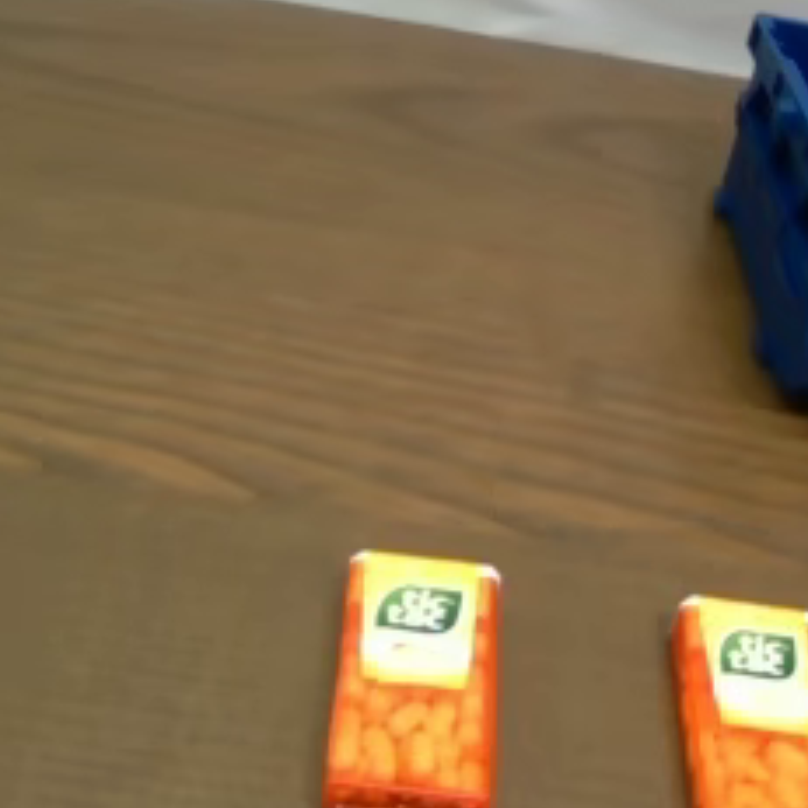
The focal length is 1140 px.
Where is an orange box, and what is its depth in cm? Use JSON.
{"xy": [414, 676], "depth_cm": 26.1}
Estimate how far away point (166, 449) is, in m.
0.324
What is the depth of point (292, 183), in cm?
45.2
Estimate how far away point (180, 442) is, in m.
0.328
